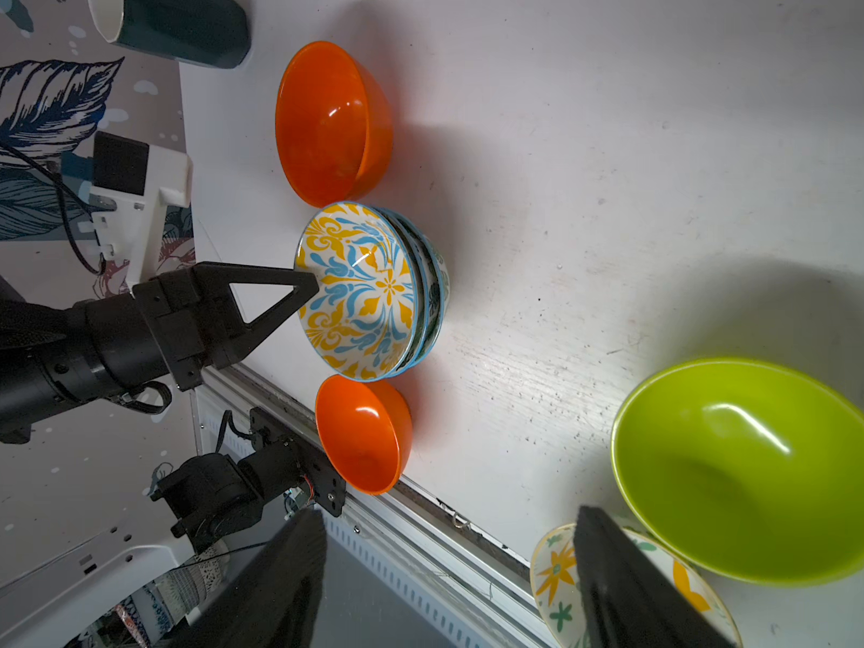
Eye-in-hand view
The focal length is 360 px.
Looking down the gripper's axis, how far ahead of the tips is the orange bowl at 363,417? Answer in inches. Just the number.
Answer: 9.2
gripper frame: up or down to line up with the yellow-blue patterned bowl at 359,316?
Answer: down
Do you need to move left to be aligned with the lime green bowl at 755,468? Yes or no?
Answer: No.
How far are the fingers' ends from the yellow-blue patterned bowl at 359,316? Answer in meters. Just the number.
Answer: 0.219
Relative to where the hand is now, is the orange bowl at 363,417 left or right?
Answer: left
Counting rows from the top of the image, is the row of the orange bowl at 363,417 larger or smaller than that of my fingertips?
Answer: Smaller.
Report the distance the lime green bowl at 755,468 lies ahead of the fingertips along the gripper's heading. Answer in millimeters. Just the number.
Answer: 90
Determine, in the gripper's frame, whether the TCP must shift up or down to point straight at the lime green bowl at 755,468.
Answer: down
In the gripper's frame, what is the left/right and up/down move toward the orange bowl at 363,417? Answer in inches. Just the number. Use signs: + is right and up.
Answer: -3.6, -6.5
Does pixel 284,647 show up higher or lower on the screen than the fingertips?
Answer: Lower.
